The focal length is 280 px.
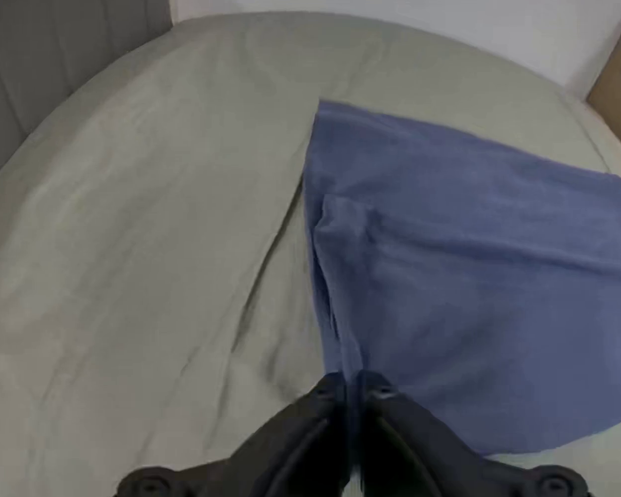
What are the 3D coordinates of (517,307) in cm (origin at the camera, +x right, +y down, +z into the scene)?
(14.5, 4.1, 16.0)

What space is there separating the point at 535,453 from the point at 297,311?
0.613 feet

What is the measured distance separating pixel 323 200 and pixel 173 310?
0.433 feet

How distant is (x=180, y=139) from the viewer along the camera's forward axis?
0.269 metres

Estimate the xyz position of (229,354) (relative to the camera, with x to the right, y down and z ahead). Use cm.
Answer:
(-4.9, 6.2, 15.8)

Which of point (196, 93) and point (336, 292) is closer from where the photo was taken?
point (336, 292)

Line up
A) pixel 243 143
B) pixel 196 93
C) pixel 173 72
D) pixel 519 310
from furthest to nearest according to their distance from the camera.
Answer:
pixel 173 72 → pixel 196 93 → pixel 243 143 → pixel 519 310

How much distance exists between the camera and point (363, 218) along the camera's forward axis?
7.74 inches

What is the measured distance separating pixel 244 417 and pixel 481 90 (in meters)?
0.573

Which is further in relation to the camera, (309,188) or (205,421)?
(309,188)

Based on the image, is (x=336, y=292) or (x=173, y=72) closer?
(x=336, y=292)

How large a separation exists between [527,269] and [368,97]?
27.8 cm

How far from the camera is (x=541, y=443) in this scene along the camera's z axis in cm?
10.9

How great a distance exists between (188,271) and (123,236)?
0.076 metres

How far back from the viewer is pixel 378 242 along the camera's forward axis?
0.623 ft

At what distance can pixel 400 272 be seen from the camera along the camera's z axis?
17.7 centimetres

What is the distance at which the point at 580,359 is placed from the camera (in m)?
0.134

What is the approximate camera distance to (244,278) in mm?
185

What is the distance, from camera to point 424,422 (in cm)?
6.0

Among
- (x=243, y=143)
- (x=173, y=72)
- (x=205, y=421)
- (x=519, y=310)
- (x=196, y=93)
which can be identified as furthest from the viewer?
(x=173, y=72)

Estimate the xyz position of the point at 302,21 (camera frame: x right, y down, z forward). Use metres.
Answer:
(-0.042, -0.588, 0.584)

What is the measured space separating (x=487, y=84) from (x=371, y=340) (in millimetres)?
568

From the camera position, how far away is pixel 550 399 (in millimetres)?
123
